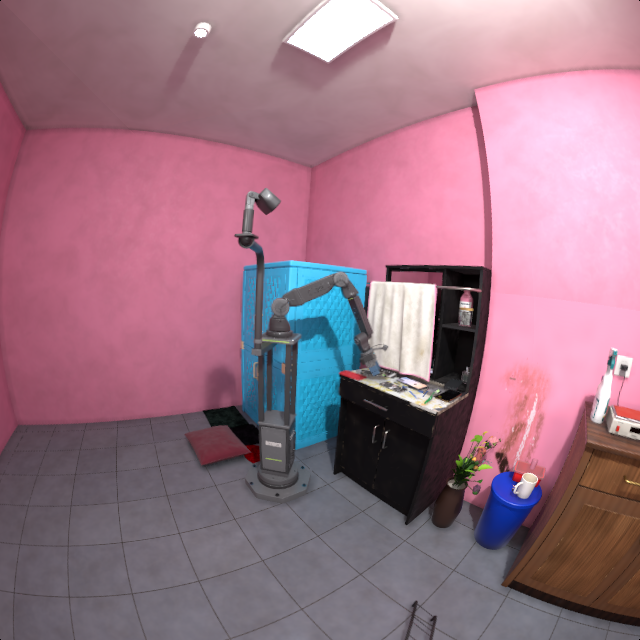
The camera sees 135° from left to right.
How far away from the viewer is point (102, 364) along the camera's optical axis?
5.459 ft

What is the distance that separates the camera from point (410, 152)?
1640 mm

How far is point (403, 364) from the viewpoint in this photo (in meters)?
1.381

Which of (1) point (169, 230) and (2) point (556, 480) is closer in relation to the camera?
(2) point (556, 480)

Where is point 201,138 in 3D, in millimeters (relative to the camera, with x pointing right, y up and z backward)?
(-1038, 1589, -1860)

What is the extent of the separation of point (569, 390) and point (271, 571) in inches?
59.77

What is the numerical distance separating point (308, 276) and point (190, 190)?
131.8 centimetres

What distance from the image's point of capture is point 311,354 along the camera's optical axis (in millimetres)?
1785

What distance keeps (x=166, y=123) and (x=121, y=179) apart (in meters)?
0.570

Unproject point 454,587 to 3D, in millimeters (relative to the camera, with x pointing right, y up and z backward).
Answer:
(563, -1119, -639)

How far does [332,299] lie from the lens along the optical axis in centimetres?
184.0

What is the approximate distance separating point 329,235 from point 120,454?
2465 millimetres

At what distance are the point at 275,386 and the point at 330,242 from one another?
135.6 centimetres

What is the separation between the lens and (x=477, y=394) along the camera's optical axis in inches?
48.19

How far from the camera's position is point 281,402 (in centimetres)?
175.2

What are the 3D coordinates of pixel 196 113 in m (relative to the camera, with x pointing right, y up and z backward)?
(-0.919, 1.536, -1.471)

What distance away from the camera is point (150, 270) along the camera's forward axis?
72.53 inches

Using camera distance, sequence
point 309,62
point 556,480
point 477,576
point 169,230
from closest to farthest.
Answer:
point 477,576 → point 556,480 → point 309,62 → point 169,230

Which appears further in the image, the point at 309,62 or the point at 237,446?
the point at 237,446

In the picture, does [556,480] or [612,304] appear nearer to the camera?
[612,304]

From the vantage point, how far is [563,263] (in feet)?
2.799

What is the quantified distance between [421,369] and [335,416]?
942 millimetres

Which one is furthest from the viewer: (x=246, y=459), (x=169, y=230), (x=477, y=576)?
(x=169, y=230)
